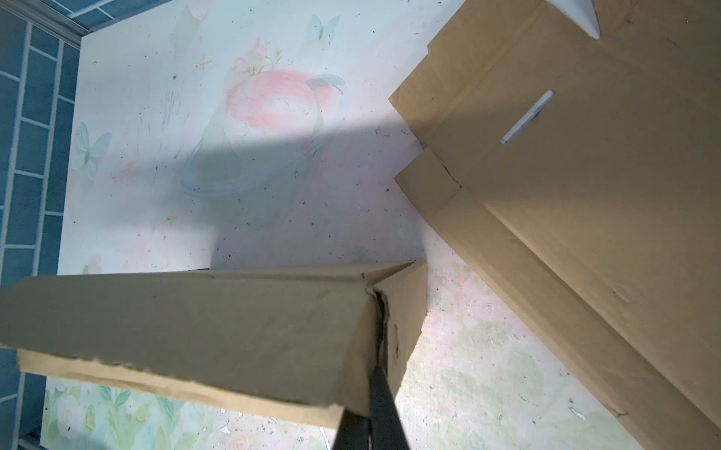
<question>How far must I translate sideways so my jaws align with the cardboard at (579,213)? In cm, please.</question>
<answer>Right 18.3 centimeters</answer>
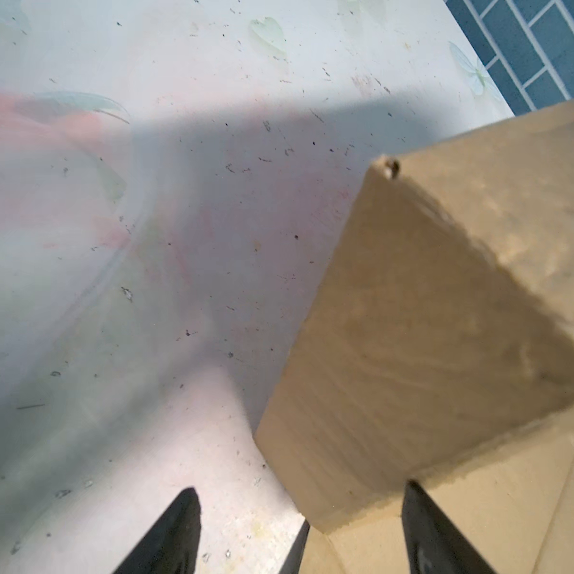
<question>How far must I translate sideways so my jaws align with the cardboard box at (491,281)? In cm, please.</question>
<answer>Right 3.5 centimeters</answer>
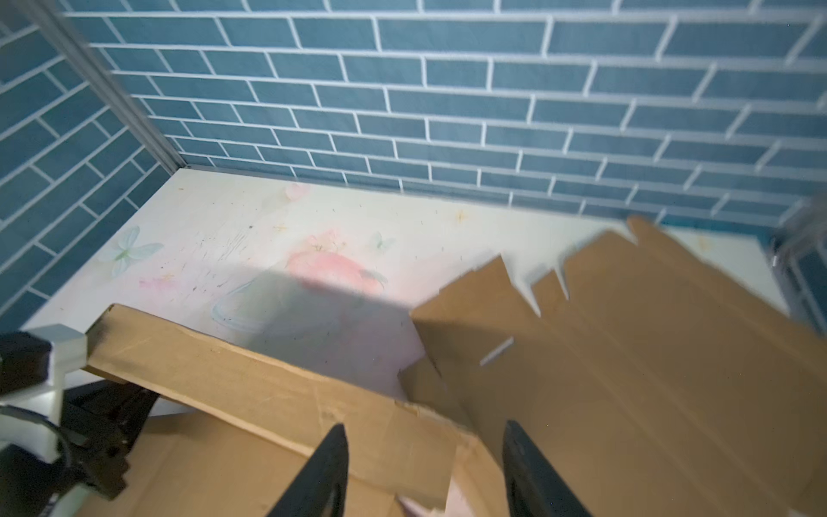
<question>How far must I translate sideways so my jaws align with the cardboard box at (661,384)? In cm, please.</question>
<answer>Right 29.3 centimeters</answer>
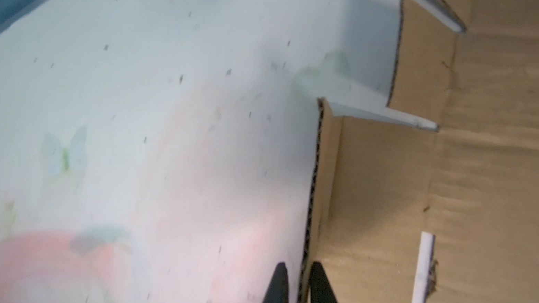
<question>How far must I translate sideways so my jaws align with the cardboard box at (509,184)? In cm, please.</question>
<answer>Right 10.9 centimeters</answer>
